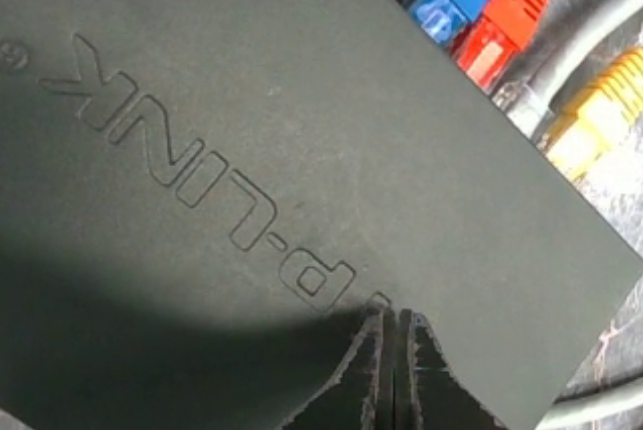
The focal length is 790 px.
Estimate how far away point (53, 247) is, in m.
0.128
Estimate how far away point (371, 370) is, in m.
0.116
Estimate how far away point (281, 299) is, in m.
0.143
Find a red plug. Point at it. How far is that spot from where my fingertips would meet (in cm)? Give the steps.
Where the fingertips would meet: pixel (395, 335), depth: about 14.9 cm
Red plug: pixel (502, 31), depth: about 17.4 cm
Forward = object depth - fingertip depth = 17.4 - 14.9 = 2.5 cm
Right of the fingertips: about 2.3 cm
Down from the fingertips: about -6.4 cm
Distance = sqrt(forward^2 + right^2 + down^2) = sqrt(2.5^2 + 2.3^2 + (-6.4)^2) = 7.2 cm
